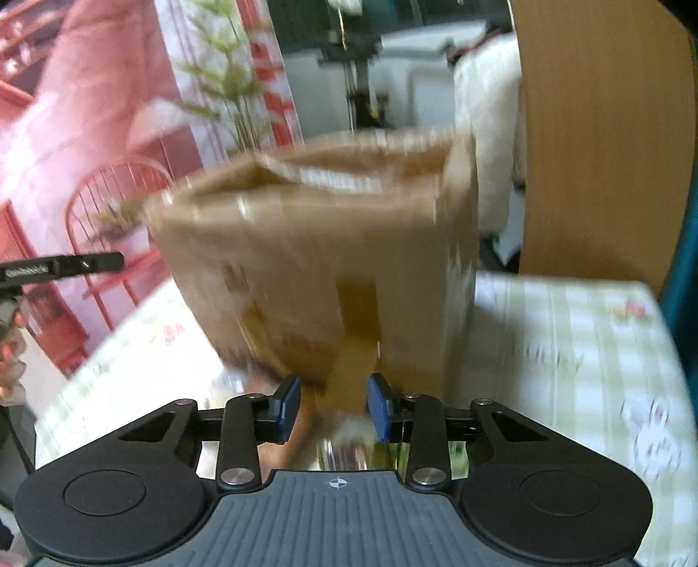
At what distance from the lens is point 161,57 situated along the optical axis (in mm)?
700

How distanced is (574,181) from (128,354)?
83.3cm

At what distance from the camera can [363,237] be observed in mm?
180

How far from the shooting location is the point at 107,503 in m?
0.04

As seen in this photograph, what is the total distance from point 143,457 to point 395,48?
1.63 meters

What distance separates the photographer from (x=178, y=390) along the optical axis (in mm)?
399

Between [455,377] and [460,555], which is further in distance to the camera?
[455,377]

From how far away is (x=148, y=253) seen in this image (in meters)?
0.98

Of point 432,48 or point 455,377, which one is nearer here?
point 455,377

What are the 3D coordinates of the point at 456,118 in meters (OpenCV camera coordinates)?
(0.318, -0.489, 0.720)

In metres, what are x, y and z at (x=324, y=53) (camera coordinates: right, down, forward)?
(-0.047, -0.967, 0.989)

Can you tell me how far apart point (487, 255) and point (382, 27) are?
4.123 feet

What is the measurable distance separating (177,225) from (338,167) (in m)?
0.21

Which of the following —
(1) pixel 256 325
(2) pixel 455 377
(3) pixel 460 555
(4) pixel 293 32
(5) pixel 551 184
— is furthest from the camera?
(4) pixel 293 32

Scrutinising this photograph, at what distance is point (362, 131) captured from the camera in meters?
1.22

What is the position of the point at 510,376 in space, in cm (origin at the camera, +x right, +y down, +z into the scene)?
(18.9, 7.9, 31.4)

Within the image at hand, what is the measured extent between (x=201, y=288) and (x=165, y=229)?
0.229ft

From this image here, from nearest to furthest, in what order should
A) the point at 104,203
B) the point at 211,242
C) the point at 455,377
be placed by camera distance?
1. the point at 211,242
2. the point at 455,377
3. the point at 104,203

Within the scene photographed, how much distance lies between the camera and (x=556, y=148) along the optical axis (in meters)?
0.41

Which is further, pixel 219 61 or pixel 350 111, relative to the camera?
pixel 350 111

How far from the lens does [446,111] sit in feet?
3.77

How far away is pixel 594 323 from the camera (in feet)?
1.09

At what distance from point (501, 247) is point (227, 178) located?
1.04 metres
